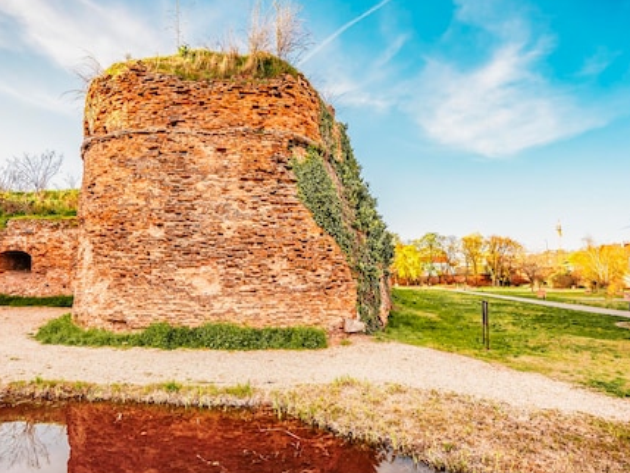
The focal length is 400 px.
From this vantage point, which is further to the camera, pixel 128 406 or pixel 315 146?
pixel 315 146

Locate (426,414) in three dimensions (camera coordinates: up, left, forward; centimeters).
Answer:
(-250, -153, 573)

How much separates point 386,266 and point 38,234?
49.9ft

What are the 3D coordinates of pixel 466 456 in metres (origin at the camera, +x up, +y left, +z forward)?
(-2.42, -1.63, 4.53)

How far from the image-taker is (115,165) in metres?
10.4

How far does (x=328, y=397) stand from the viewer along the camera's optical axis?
20.3 ft

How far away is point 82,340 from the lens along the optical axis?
369 inches

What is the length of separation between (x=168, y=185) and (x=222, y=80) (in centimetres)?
322

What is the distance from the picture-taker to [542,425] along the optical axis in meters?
5.59

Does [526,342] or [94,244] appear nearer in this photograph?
[94,244]

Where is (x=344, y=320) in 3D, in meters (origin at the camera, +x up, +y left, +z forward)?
(-2.26, -0.73, 10.78)

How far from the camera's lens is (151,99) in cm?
1053

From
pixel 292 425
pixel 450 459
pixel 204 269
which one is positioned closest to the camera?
pixel 450 459

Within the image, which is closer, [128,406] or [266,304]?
[128,406]

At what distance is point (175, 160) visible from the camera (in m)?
10.3

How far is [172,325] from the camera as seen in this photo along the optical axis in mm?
9701

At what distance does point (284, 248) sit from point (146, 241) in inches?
142

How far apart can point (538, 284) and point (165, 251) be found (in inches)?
2129

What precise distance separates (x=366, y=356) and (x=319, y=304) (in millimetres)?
1890

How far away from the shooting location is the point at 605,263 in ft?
167

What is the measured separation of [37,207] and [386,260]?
17.0 m

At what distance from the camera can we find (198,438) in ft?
15.5

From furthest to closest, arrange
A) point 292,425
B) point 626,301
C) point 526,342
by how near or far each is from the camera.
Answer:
point 626,301 → point 526,342 → point 292,425
